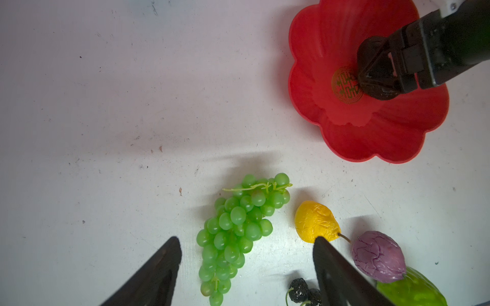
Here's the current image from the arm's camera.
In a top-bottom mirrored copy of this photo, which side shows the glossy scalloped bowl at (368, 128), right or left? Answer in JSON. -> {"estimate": "right"}
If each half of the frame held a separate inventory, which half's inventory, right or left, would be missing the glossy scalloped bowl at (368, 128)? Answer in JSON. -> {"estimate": "left"}
